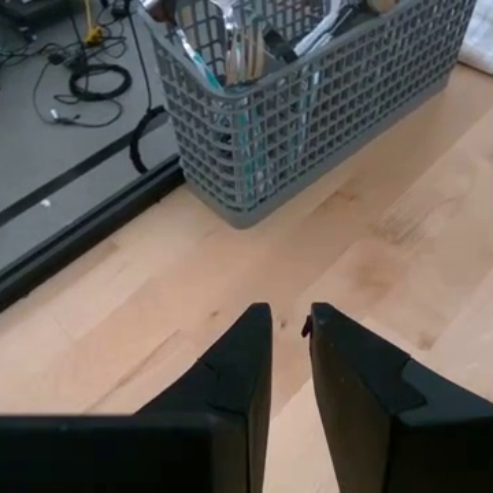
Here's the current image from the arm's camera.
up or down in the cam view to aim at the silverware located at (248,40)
Go up.

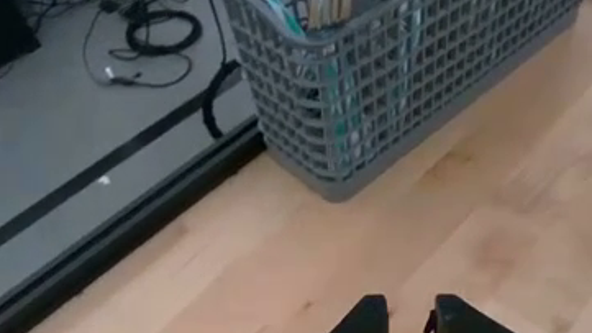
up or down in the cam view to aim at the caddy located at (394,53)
Go up.

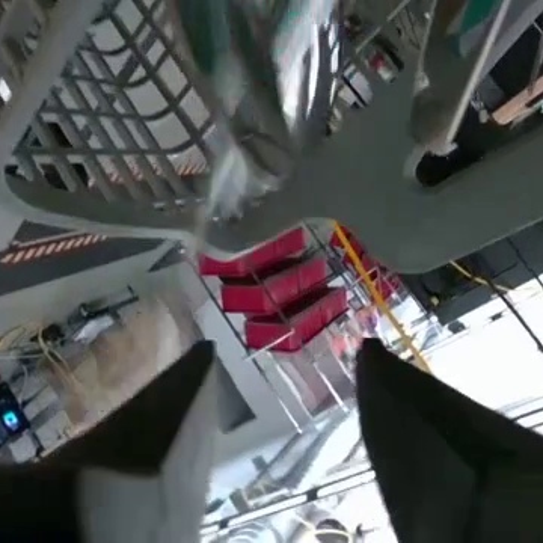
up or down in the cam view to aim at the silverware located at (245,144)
Go up.

